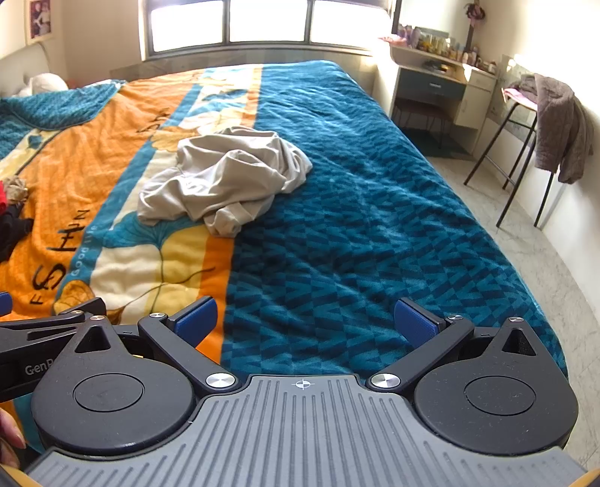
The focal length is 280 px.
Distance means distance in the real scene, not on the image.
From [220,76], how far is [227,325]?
4.085 feet

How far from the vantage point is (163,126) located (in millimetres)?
738

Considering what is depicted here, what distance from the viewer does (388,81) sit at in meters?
1.717

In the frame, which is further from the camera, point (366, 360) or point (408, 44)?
point (408, 44)

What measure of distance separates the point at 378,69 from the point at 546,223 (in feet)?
5.403

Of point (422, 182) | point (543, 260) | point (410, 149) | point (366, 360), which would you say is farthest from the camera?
point (543, 260)

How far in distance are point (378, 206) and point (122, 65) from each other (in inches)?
90.77

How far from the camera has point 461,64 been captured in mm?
1599

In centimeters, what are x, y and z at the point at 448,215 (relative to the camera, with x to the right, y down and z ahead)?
(23.8, -3.3, 42.7)

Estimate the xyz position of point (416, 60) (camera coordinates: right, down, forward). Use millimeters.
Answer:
(815, -1305, 1666)

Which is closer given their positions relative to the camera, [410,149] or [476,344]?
[476,344]

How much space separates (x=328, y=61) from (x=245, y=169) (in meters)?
1.246

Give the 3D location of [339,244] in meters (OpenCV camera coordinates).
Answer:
(0.048, 0.012, 0.416)

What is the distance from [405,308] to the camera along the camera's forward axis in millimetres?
119

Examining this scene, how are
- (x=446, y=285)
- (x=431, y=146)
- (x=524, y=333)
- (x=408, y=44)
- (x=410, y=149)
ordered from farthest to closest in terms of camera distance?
(x=431, y=146) > (x=408, y=44) > (x=410, y=149) > (x=446, y=285) > (x=524, y=333)

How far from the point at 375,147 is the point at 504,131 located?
1749mm

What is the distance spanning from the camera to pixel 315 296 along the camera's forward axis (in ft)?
1.147

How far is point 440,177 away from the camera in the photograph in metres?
0.525

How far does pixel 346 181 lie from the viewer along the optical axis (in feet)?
1.751

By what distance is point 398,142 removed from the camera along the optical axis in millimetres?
613

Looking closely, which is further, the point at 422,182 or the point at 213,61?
the point at 213,61

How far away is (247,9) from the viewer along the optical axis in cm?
156.5

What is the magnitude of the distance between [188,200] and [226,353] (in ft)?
0.862
